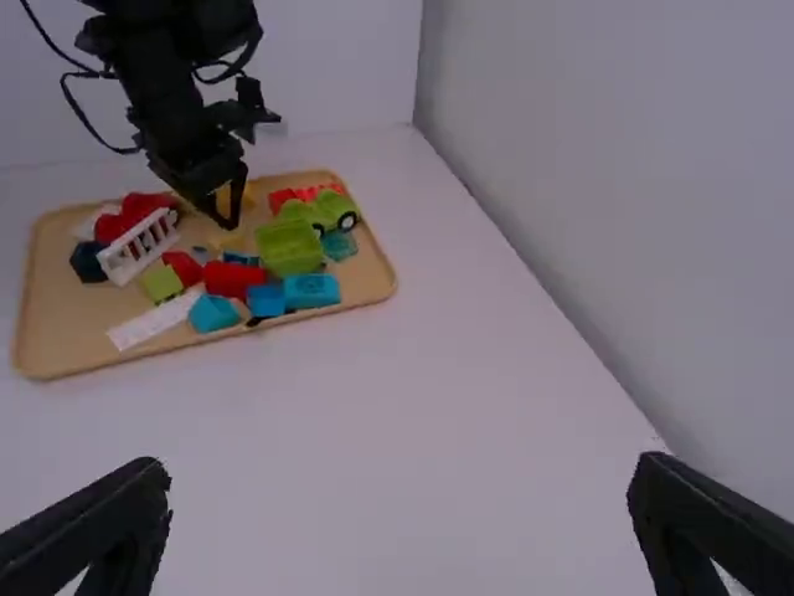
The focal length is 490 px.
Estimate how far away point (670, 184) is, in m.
0.418
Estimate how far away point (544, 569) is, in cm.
36.0
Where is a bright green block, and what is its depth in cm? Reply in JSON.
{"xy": [161, 282], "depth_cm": 50.0}
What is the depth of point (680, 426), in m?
0.456
